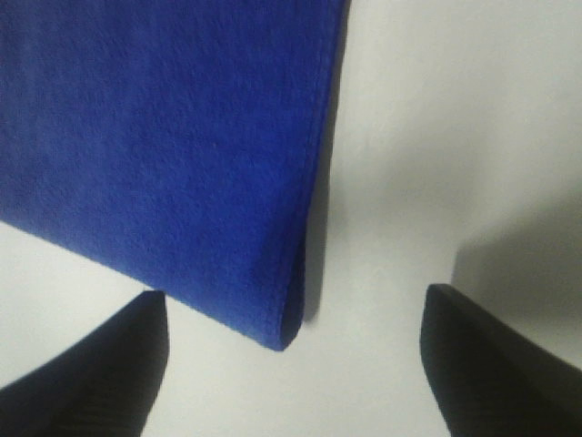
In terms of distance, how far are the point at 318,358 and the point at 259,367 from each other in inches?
1.07

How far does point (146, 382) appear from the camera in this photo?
10.4cm

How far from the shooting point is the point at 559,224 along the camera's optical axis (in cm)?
10.8

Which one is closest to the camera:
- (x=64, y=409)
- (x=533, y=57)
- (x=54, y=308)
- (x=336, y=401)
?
(x=64, y=409)

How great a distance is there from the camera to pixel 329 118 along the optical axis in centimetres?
12.7

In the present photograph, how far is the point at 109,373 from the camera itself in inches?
3.37

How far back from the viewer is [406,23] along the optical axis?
0.110m

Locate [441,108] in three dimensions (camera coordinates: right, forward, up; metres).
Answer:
(0.037, 0.112, 0.023)

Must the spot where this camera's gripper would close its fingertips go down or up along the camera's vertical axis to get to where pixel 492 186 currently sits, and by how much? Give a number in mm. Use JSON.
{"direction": "up", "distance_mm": 35}

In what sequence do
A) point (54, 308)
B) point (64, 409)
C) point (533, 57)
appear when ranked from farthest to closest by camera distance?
1. point (54, 308)
2. point (533, 57)
3. point (64, 409)

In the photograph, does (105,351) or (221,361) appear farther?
(221,361)

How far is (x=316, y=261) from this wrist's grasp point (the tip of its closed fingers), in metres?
0.028

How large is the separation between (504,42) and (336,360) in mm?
107

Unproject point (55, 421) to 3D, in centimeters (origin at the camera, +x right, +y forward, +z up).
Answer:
(-3.4, 6.6, -3.2)

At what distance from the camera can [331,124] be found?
127mm

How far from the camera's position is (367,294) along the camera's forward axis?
138 mm

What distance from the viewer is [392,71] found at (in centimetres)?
11.4

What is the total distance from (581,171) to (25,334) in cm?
27.5

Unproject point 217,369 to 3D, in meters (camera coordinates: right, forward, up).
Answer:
(-0.029, 0.183, -0.067)

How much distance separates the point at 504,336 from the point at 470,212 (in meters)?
0.035

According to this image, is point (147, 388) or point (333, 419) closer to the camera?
point (147, 388)

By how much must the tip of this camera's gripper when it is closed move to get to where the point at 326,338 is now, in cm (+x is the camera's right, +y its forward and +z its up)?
(1.1, 3.2, -1.4)

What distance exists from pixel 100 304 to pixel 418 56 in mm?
177

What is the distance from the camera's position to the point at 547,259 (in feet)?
0.365

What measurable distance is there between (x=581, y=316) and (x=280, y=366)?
9.8cm

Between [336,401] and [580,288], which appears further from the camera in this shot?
[336,401]

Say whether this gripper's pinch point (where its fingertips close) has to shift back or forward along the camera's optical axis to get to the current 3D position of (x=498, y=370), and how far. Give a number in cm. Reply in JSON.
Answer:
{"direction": "back", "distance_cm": 3.7}
